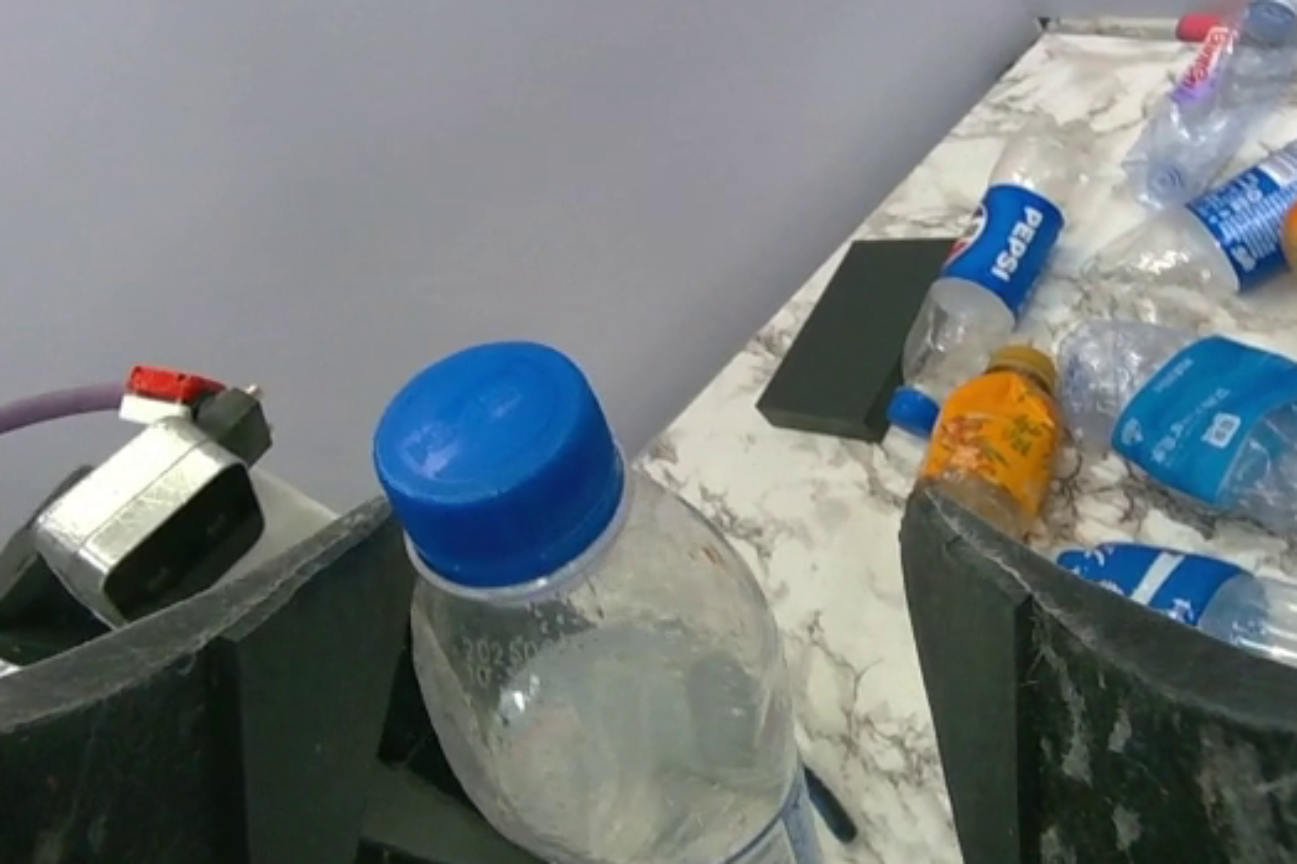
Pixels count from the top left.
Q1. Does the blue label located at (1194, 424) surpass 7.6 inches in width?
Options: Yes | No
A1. No

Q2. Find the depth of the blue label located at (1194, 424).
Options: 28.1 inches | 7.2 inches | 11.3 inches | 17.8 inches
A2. 17.8 inches

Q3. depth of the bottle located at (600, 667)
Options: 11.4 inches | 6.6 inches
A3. 6.6 inches

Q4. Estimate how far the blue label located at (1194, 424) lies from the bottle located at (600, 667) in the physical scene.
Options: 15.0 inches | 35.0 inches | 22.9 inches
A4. 15.0 inches

